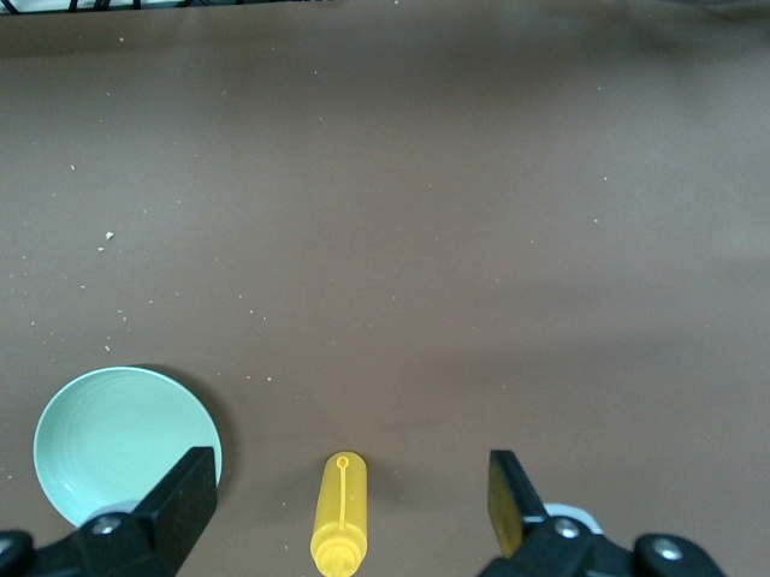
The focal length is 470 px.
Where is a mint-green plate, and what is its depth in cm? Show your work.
Position in the image: (113, 432)
Endpoints: (35, 465), (204, 409)
Apparent size = √((204 - 35)² + (465 - 409)²) = 178 px
Actual size ≈ 19.0 cm
Depth = focal length · actual size / apparent size = 470 · 19.0 / 178 = 50.2 cm
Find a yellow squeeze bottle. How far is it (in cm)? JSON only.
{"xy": [338, 543], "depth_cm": 38.3}
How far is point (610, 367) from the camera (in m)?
0.52
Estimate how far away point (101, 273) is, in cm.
49.5
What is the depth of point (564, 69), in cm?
48.3
